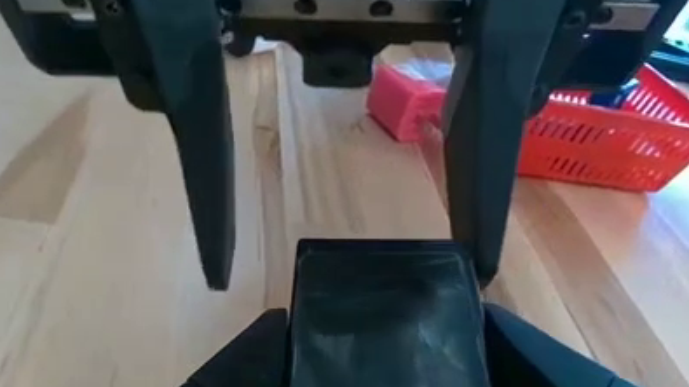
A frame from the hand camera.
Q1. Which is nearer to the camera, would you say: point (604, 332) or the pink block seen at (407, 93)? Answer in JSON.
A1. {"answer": "point (604, 332)"}

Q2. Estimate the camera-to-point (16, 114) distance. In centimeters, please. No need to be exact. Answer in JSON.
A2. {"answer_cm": 28}

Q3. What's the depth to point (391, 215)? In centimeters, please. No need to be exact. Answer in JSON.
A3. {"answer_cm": 29}

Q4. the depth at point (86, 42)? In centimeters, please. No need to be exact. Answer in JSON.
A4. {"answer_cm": 16}

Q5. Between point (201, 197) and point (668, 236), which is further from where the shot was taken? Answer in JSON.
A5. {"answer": "point (668, 236)"}

